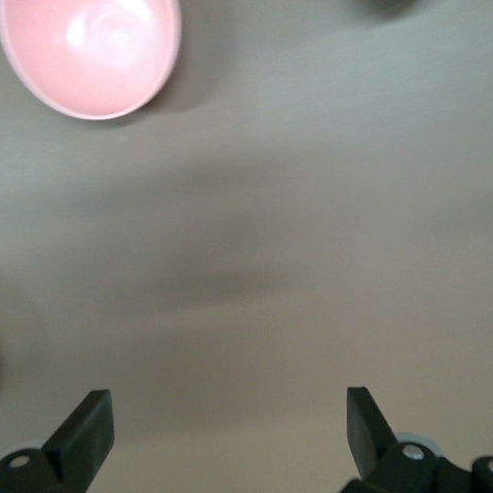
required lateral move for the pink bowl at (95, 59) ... left
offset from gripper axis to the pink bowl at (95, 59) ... left: 126 mm, up: 200 mm
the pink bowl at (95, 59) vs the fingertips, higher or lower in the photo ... higher
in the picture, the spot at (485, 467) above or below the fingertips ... below
